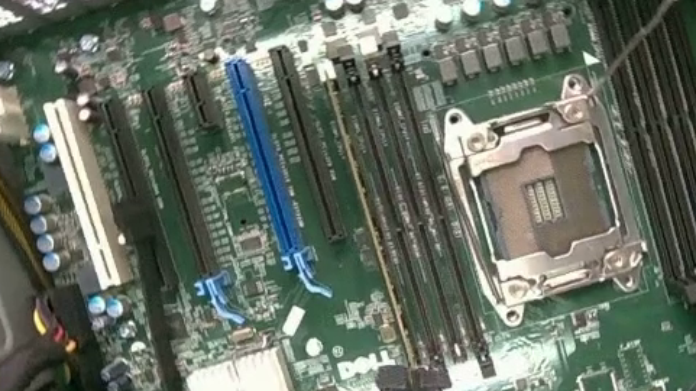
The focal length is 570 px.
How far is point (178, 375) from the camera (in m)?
0.27
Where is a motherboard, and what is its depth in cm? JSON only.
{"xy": [394, 160], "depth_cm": 26.2}
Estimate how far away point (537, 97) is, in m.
0.26
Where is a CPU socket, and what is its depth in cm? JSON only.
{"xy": [539, 181], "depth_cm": 26.0}
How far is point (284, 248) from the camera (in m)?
0.26
